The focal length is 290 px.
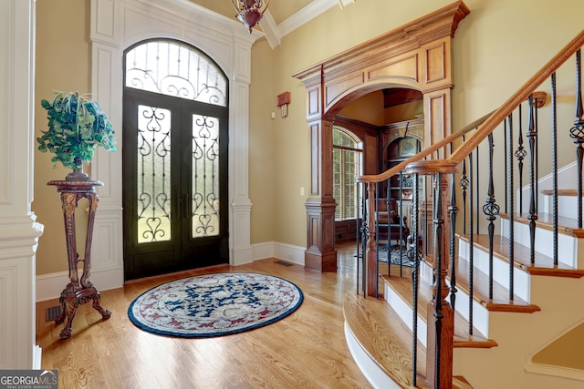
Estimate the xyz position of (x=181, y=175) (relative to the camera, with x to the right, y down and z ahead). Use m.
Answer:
(-1.55, -0.27, 4.09)

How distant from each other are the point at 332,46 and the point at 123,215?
3.59m

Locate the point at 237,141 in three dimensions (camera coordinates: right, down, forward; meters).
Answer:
(-0.85, -0.83, 4.58)

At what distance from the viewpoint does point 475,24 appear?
113 inches

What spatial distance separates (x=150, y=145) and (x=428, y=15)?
3557 mm

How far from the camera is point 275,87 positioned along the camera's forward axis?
5.05 m

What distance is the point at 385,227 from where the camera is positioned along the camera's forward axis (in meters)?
5.86

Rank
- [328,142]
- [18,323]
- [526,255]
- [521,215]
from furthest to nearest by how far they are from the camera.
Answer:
[328,142], [521,215], [526,255], [18,323]

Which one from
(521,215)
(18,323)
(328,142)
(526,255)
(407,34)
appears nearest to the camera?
(18,323)

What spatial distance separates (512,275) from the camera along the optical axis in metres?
1.61

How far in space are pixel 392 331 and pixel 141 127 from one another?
3.65m

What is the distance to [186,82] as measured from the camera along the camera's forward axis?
4.17m

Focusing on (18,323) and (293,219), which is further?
(293,219)

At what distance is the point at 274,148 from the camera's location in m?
5.05

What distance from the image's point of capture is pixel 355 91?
3.89m

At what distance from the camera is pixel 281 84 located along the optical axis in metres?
4.92

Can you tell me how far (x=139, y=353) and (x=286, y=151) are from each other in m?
3.46

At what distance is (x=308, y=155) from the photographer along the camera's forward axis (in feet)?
14.5

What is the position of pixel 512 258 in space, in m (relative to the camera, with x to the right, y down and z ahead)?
(1.19, 0.35, 1.59)

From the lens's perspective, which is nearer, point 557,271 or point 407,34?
point 557,271

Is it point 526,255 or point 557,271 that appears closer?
point 557,271

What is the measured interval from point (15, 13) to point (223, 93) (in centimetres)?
311

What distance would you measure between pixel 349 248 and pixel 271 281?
2.68m
